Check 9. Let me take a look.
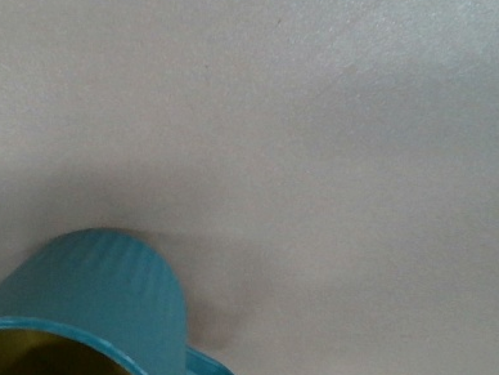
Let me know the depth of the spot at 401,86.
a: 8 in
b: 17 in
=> a: 8 in
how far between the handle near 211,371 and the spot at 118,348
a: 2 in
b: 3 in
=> b: 3 in
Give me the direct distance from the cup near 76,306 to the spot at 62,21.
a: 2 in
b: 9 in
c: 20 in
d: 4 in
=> d: 4 in
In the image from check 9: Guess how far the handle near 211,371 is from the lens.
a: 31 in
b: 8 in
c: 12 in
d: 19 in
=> b: 8 in
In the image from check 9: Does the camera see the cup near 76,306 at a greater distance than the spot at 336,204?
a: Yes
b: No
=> b: No
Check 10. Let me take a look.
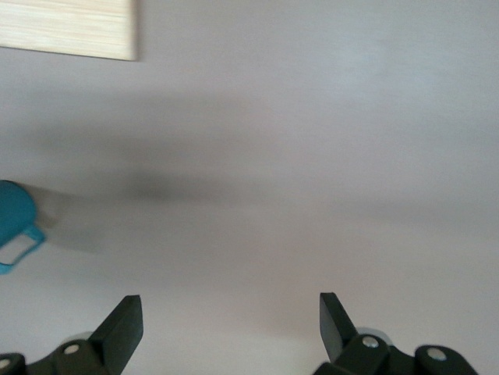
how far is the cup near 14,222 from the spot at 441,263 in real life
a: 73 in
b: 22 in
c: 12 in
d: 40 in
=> b: 22 in
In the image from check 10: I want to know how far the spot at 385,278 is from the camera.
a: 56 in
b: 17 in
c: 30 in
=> b: 17 in
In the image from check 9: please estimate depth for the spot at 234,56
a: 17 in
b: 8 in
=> b: 8 in
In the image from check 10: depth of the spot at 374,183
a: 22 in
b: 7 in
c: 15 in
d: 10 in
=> c: 15 in
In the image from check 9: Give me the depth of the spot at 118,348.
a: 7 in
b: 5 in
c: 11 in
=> b: 5 in
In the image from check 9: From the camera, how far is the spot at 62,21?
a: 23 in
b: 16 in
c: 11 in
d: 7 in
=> d: 7 in
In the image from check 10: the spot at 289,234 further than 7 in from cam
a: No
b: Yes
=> b: Yes
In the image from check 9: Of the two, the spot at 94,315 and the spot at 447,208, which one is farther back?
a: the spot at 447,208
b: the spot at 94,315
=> a: the spot at 447,208
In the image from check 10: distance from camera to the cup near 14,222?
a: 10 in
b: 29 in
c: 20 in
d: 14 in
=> d: 14 in
